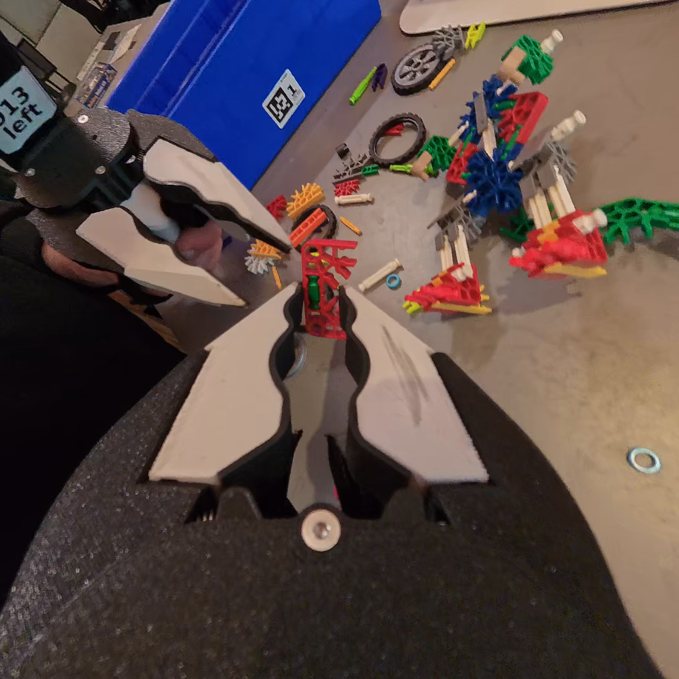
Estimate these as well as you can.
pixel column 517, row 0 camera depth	23.2 cm
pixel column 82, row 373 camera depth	22.9 cm
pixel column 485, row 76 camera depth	23.3 cm
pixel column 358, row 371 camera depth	10.5 cm
